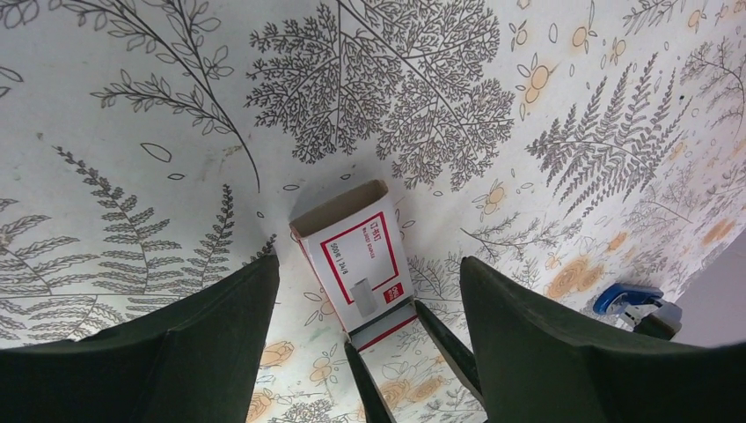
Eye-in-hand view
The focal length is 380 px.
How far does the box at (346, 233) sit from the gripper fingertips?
around 1.5 cm
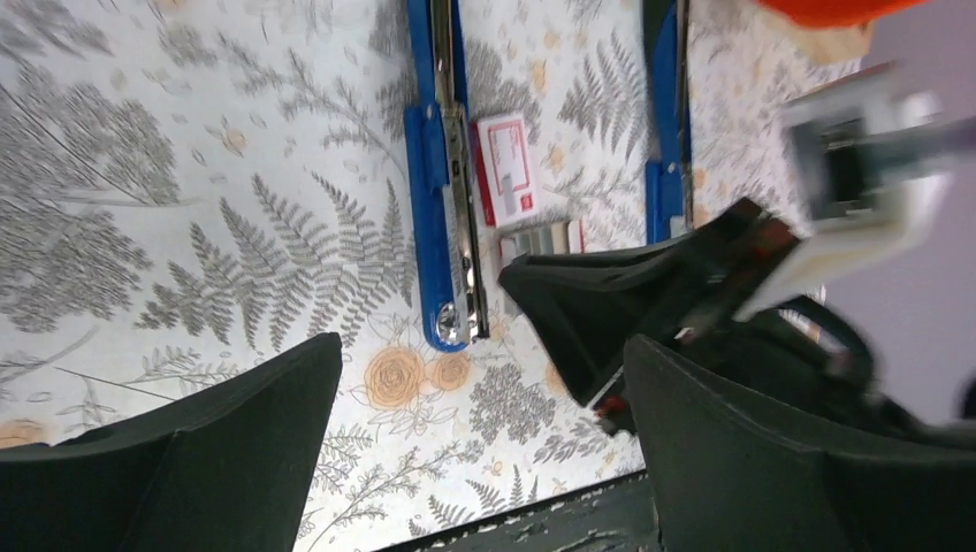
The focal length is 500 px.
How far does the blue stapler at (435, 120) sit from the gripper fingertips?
around 16.7 cm
